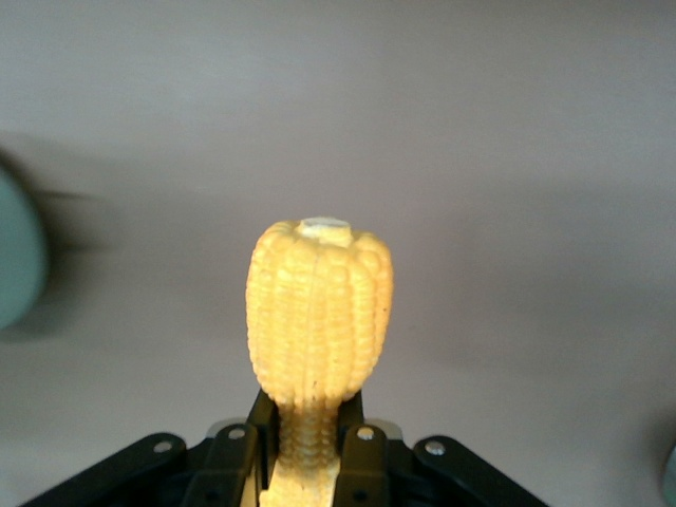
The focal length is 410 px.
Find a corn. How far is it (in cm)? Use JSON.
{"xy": [320, 274], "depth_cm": 12.2}
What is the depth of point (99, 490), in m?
0.094
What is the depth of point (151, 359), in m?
0.526
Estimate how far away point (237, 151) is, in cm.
42.5
